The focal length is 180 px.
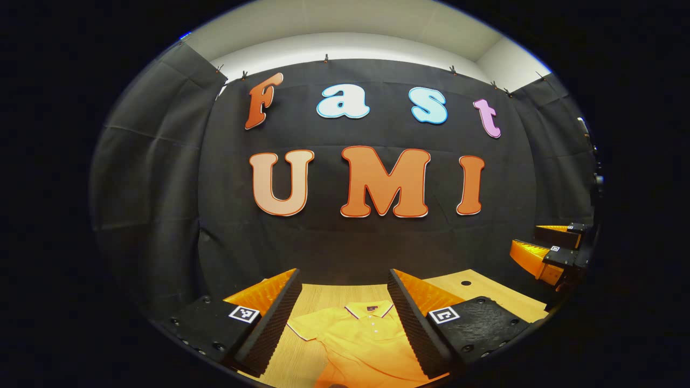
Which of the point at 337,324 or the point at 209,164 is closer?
the point at 337,324

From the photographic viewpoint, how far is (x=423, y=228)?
2.296 ft

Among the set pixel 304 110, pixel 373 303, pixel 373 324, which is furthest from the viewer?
pixel 304 110

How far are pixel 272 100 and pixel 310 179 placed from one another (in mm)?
524

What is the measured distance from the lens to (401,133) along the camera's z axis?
67.9 centimetres

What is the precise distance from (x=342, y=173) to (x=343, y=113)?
12.22 inches

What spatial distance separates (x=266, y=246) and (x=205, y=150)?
0.709 meters

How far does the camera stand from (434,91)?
25.38 inches

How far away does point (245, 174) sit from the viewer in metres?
0.736

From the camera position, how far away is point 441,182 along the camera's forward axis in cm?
67.8

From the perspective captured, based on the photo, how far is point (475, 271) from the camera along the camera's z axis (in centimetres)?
70.0

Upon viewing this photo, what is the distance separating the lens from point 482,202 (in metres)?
0.666

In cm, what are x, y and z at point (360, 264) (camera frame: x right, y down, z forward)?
(7.6, 35.0, 74.5)

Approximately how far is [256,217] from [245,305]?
75.7 cm

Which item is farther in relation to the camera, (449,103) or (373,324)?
(449,103)

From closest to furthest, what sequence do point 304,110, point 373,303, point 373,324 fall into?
point 373,324, point 373,303, point 304,110

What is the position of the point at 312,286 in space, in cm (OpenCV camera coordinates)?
(-15.3, 48.2, 71.2)

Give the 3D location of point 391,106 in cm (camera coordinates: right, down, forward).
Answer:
(21.5, -47.6, 67.2)

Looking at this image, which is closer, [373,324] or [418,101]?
[373,324]

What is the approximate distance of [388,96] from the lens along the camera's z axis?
66.9cm

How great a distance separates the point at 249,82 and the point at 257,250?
3.748 feet

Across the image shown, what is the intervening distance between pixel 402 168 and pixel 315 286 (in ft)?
2.396

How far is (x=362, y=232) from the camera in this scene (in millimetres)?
734
